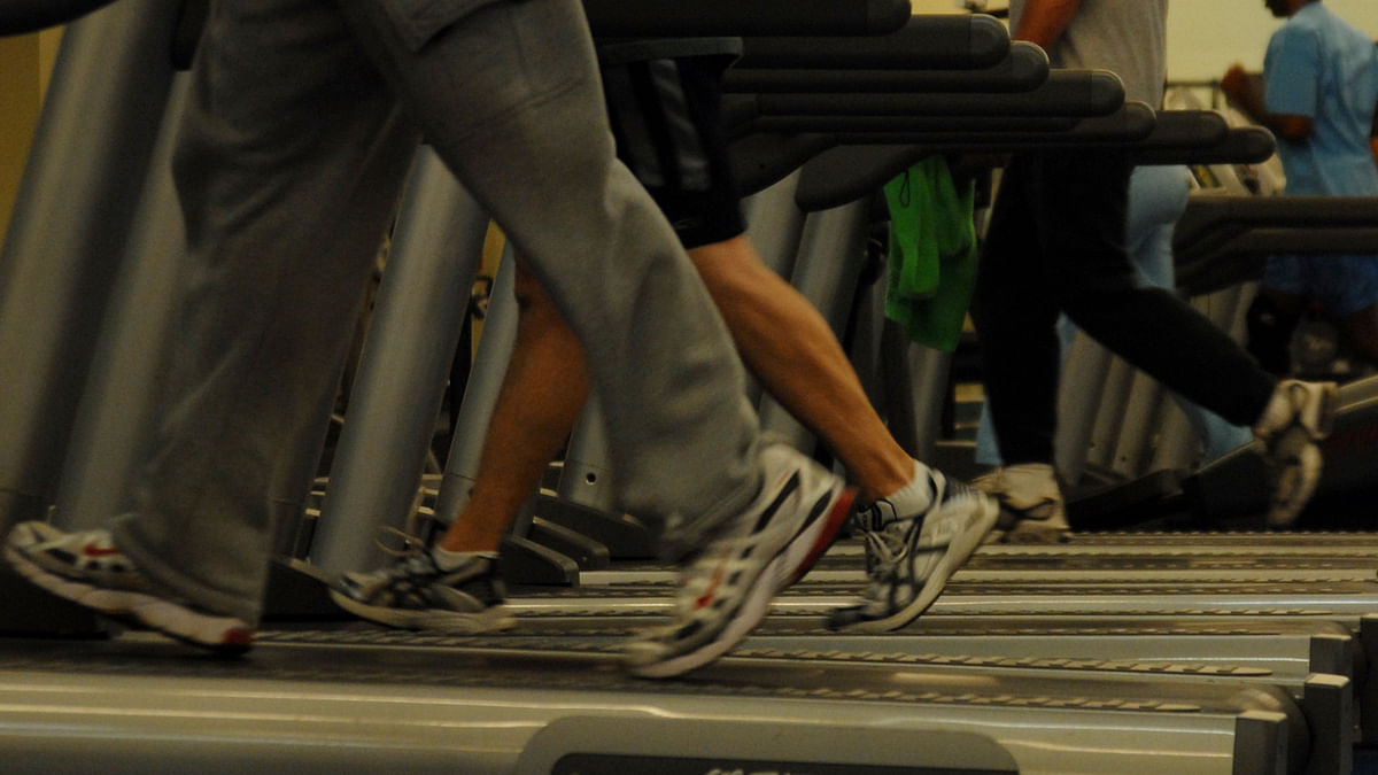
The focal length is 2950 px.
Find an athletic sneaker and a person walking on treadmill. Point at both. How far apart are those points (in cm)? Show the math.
Athletic sneaker: pixel (746, 566), depth ~ 277.6 cm
Person walking on treadmill: pixel (763, 336), depth ~ 335.5 cm
Gap across the image ~ 22.7 cm
Depth gap = 335.5 - 277.6 = 57.9 cm
Distance = sqrt(gap across the image**2 + depth gap**2) = sqrt(22.7**2 + 57.9**2) = 62.2 cm
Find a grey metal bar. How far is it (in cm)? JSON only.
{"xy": [129, 351], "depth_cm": 352.9}
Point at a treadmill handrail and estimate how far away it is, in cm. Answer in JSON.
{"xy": [967, 103], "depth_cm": 438.0}
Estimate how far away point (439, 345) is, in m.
4.26
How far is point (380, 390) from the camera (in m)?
4.21
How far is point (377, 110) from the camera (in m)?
2.92
